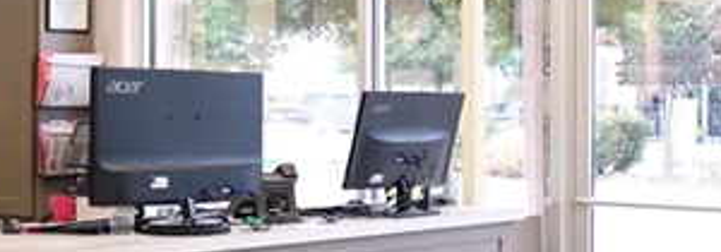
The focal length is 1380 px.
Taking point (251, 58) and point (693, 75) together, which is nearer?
point (693, 75)

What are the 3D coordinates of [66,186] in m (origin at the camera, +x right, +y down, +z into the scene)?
(-1.55, 0.32, 7.37)

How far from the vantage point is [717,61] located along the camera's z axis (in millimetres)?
5342

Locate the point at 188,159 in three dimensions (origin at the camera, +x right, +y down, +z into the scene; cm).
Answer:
(-52, 10, 426)

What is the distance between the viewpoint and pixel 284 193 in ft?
15.4

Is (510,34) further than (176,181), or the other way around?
(510,34)

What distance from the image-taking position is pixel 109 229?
14.2ft

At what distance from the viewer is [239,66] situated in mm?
7089

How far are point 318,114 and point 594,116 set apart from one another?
157 cm

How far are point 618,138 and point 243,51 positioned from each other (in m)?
2.20

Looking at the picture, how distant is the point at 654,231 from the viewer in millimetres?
5541

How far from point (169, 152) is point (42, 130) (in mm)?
3214

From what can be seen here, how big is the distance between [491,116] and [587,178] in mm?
541

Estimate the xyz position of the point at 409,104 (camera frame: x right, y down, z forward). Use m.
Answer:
(0.18, -0.08, 4.93)

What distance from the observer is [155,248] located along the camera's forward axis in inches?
156

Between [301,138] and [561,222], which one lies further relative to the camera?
[301,138]

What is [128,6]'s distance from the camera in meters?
7.39

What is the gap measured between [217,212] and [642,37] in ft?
6.46

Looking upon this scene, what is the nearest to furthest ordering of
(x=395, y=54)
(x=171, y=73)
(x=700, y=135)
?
(x=171, y=73) < (x=700, y=135) < (x=395, y=54)

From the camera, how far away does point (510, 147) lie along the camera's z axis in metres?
5.94

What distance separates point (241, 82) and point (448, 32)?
77.8 inches

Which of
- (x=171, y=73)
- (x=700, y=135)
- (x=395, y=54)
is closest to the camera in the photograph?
(x=171, y=73)

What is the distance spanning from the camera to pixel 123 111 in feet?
13.3
